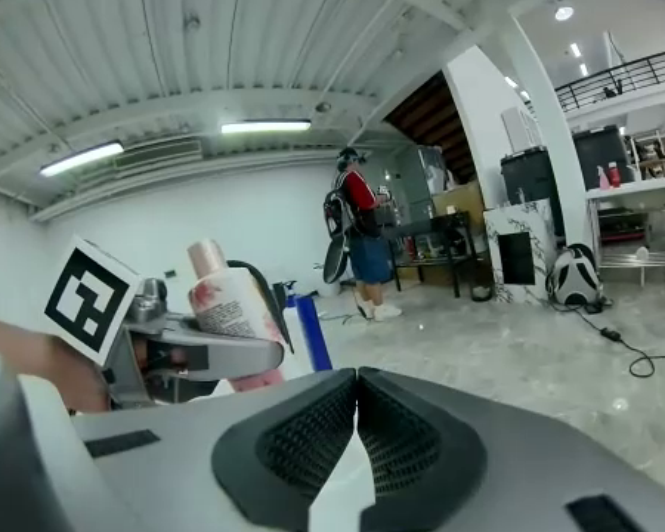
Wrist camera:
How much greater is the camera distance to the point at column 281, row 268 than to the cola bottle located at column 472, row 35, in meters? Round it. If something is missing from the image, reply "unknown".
unknown
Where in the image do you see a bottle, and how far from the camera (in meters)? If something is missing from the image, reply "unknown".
column 229, row 309, 0.2 m
